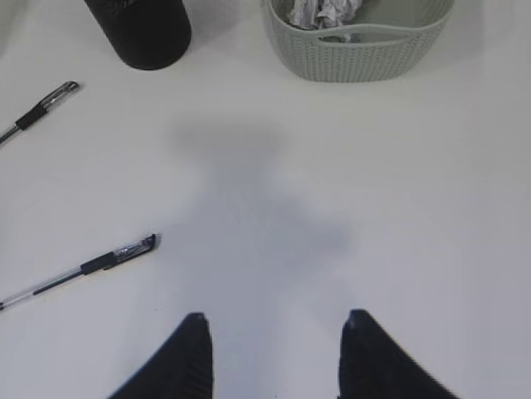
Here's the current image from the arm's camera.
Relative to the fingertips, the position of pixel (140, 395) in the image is lower.
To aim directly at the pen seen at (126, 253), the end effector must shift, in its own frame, down.
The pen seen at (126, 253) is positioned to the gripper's left.
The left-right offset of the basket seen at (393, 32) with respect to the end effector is 0.100 metres to the right.
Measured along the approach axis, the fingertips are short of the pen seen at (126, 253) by 0.283 metres.
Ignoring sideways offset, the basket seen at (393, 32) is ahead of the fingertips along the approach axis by 0.304 metres.
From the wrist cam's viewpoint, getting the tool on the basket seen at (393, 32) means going up.
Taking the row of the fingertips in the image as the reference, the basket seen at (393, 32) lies above it.
